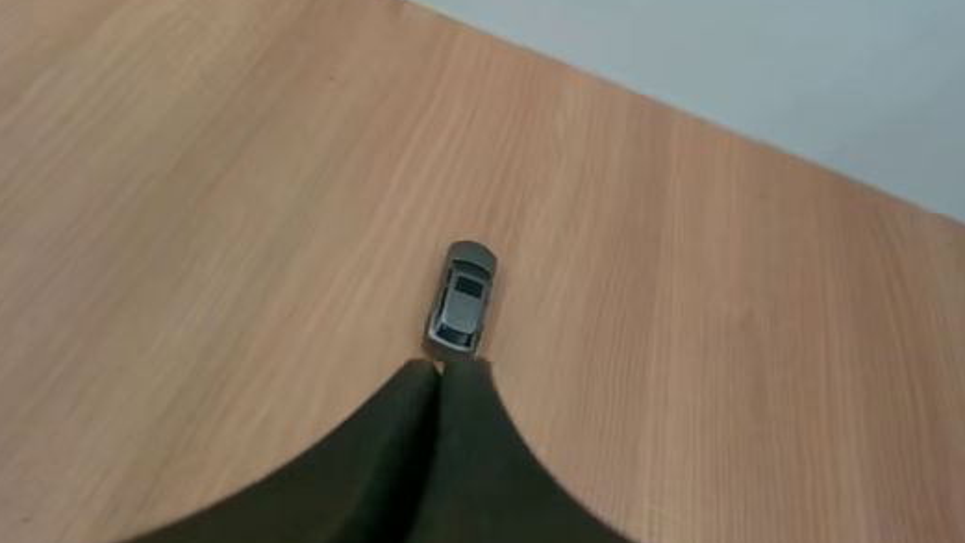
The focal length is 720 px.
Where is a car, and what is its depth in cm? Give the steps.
Pixel: (471, 265)
Edge pixels: (438, 291), (486, 305)
Span in pixels = √((486 - 438)² + (305 - 291)²) = 50 px
Physical span ≈ 2.4 cm
Depth = focal length × physical span / span in pixels = 720 × 2.4 / 50 = 34.6 cm
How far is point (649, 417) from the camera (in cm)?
36.1
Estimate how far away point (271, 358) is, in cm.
31.9
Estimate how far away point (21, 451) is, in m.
0.27
